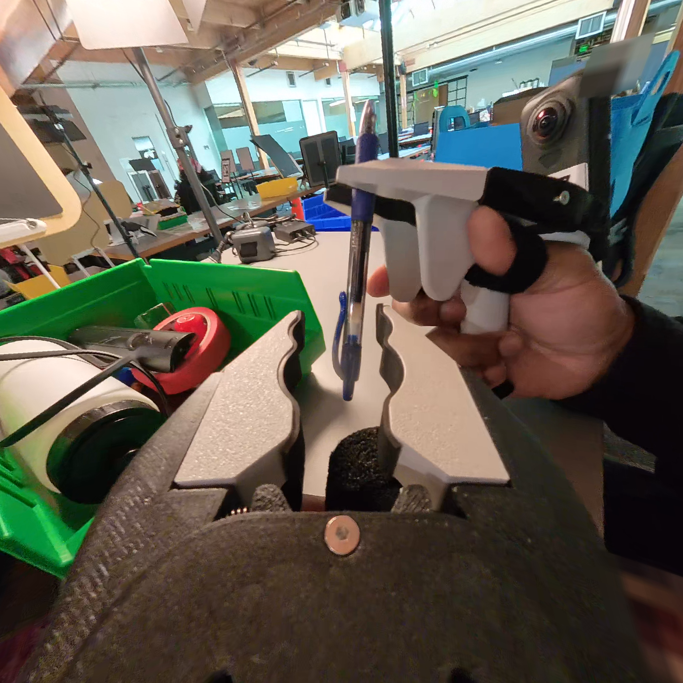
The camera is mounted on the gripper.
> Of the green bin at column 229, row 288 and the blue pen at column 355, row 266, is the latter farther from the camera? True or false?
False
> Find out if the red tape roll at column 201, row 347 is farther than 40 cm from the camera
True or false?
False
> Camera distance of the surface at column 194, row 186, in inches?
27.2 in, roughly.
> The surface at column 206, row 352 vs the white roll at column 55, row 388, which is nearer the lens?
The nearer one is the white roll at column 55, row 388.
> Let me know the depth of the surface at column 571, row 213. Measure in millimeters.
That's 133 mm.
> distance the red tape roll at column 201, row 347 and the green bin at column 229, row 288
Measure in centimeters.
My estimate is 6.7 cm.
